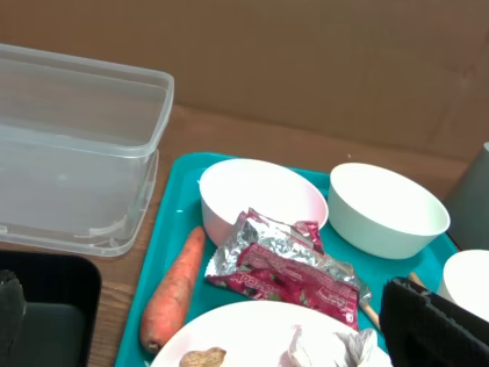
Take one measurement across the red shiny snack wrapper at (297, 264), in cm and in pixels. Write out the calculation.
Real size ≈ 11.0 cm
Edge pixels: (226, 243), (364, 284)
Size in the image = √((364 − 226)² + (284 − 243)²) = 144 px
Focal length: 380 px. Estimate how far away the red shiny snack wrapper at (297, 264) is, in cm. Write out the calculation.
Distance from the camera = focal length × real size ÷ size in the image = 380 × 11.0 ÷ 144 = 29.0 cm
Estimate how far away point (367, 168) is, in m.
0.42
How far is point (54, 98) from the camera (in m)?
0.43
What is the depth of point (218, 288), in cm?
30.5
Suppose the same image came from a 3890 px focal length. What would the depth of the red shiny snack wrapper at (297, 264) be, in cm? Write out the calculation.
Distance from the camera = focal length × real size ÷ size in the image = 3890 × 11.0 ÷ 144 = 297.2 cm
